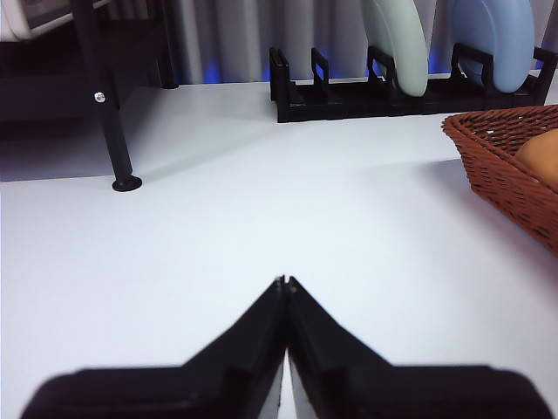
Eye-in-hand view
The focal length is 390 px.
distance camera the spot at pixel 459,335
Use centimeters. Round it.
25 cm
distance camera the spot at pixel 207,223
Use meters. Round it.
0.35 m
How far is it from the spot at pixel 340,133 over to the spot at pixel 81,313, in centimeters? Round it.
37 cm
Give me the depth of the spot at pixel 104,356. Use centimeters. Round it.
23 cm
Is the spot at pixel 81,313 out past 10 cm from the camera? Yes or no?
yes
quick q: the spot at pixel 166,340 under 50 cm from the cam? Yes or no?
yes
